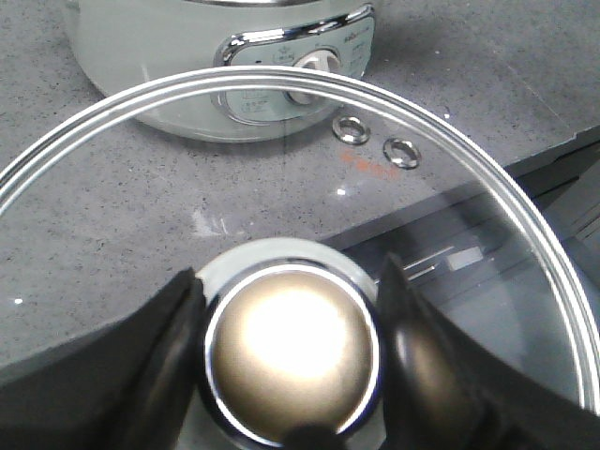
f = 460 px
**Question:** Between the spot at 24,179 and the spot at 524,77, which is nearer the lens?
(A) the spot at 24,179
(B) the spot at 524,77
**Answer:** A

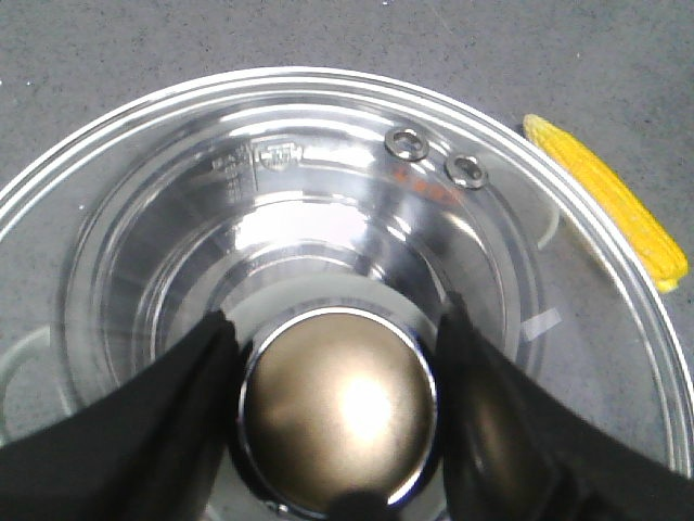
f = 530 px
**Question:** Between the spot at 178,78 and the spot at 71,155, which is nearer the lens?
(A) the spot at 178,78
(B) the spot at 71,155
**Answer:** B

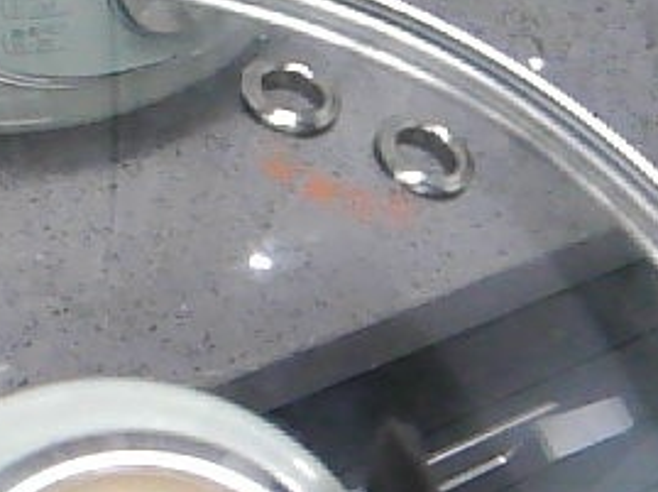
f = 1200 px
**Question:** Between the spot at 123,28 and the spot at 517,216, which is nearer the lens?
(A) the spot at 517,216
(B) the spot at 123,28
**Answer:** B

